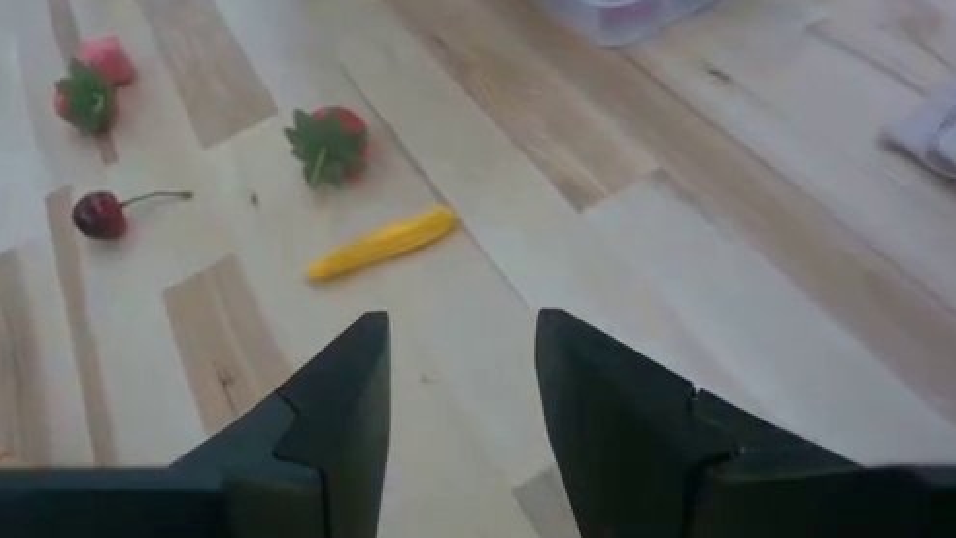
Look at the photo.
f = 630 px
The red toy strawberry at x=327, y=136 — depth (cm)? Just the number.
28.8
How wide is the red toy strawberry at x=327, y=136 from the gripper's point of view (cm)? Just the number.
3.4
